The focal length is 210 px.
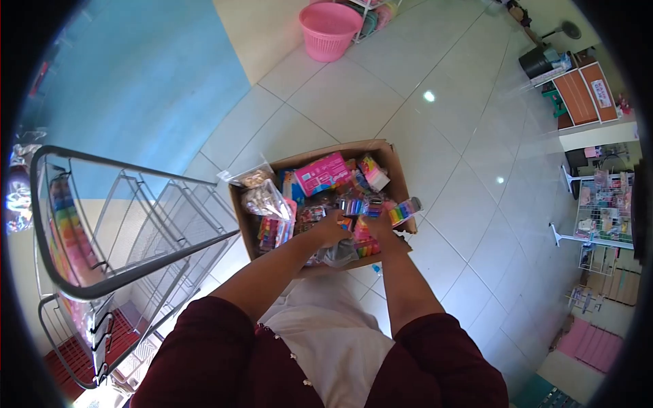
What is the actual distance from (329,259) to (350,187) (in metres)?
0.28

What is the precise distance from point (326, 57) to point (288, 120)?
0.36 metres

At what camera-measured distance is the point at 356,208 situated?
2.242 feet

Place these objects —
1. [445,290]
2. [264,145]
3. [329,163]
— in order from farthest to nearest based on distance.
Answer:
[445,290]
[264,145]
[329,163]

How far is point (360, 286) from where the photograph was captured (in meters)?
0.86

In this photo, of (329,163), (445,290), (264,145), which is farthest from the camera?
(445,290)

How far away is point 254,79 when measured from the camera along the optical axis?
30.08 inches

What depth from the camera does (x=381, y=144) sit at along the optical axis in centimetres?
66.5

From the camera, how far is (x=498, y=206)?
93.1 centimetres

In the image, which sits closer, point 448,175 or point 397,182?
point 397,182

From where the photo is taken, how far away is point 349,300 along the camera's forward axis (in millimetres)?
597

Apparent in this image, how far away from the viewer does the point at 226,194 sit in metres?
0.77

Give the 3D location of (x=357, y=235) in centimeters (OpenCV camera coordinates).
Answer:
(10.0, 8.2, 70.2)

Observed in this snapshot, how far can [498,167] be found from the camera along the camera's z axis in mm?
932

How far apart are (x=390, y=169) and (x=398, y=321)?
49.8 cm

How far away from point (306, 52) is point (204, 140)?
63.8 cm

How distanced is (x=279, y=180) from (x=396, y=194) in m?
0.41

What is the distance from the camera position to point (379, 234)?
21.32 inches

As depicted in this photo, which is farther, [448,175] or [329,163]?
[448,175]

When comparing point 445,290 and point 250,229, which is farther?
point 445,290

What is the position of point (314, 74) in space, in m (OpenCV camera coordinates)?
(-0.063, -0.619, 0.803)

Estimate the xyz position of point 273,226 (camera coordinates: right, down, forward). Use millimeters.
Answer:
(-180, 50, 675)

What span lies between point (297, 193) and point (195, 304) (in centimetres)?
49.6
